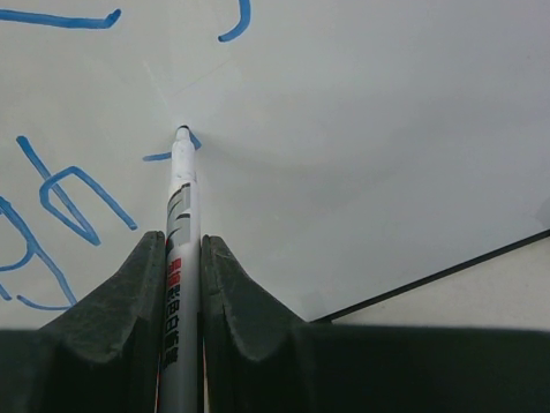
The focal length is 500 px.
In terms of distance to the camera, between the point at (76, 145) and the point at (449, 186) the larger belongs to the point at (449, 186).
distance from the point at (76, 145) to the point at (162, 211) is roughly 1.9 inches
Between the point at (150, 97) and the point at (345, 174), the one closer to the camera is the point at (150, 97).
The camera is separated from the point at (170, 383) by 3.6 inches.
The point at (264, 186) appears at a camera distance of 8.3 inches.
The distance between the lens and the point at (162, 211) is 8.0 inches.
